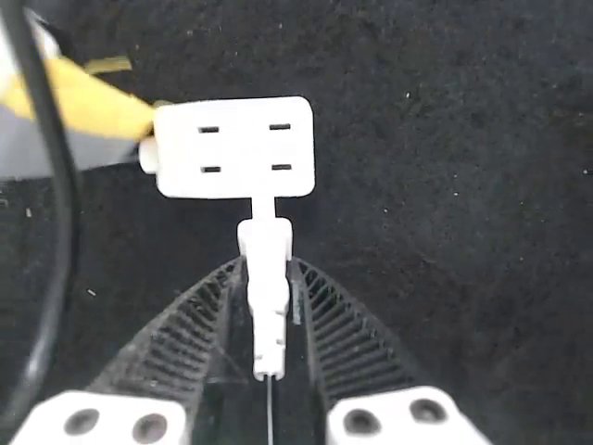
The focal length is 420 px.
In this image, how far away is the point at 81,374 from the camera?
150mm

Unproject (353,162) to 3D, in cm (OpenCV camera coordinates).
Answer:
(2.1, -1.8, 14.3)

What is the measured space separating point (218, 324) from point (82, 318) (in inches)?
2.99

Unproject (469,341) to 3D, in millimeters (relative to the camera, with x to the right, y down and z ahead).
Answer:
(61, 43, 145)

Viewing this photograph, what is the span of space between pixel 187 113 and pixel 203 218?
1.53 inches

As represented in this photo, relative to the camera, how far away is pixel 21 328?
150mm

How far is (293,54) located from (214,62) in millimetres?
27

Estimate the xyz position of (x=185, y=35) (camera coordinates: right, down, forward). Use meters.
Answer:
(-0.035, -0.060, 0.141)

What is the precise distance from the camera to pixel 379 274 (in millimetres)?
145

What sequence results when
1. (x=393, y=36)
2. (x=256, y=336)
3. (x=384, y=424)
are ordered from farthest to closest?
(x=393, y=36) → (x=256, y=336) → (x=384, y=424)

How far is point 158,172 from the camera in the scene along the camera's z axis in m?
0.125

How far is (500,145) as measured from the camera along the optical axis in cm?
14.1

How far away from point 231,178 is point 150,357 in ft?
0.178

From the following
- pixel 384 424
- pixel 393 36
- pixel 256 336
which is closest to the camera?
pixel 384 424

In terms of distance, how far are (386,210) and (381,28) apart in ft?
0.198

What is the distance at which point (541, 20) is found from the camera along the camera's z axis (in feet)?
0.452

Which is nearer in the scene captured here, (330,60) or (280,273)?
(280,273)

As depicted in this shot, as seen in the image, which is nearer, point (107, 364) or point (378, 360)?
point (378, 360)

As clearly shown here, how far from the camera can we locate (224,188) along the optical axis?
12.2 centimetres

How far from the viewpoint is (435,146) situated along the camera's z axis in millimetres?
142

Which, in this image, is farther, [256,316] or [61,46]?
[61,46]

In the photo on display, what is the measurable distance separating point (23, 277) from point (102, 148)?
0.216 feet

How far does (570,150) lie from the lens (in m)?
0.140
